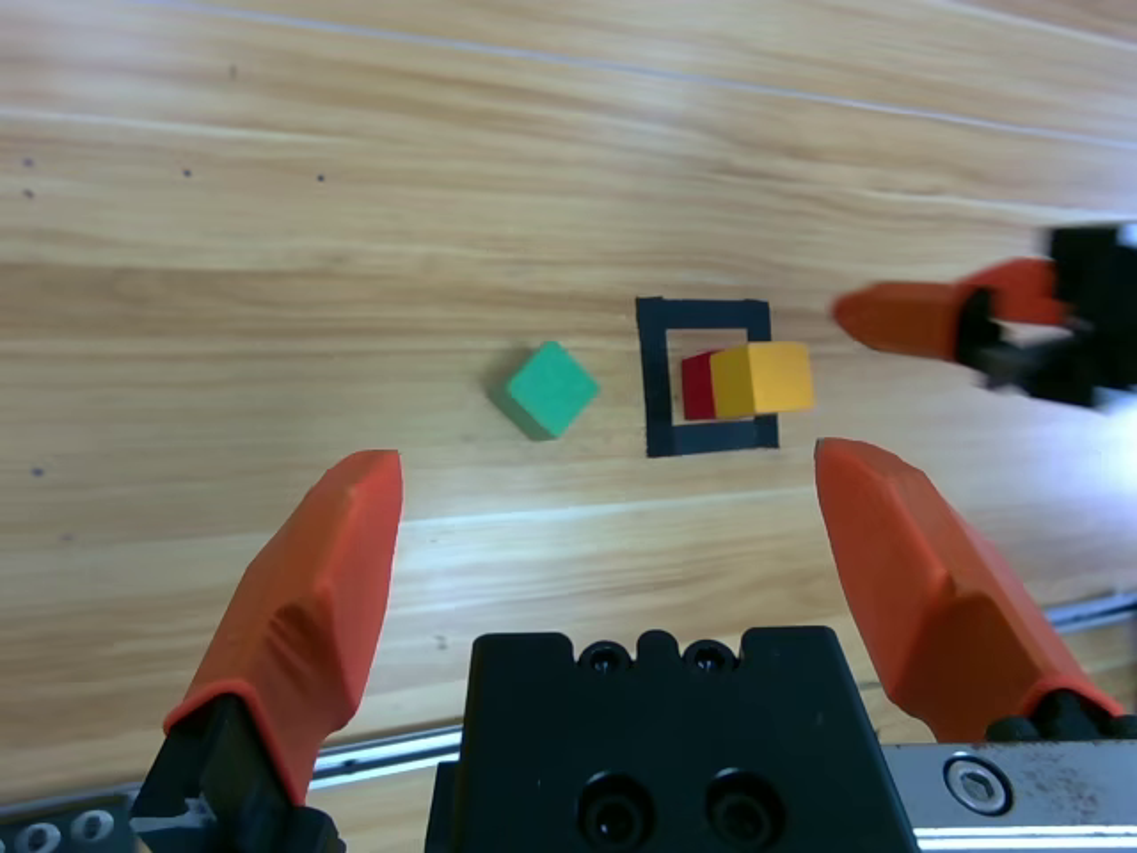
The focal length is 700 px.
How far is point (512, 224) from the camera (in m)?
0.424
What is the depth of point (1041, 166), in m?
0.592
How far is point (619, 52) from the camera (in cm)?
45.8
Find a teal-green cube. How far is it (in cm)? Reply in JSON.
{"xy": [542, 398], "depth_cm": 37.9}
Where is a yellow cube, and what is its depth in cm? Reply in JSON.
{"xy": [755, 377], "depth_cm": 38.1}
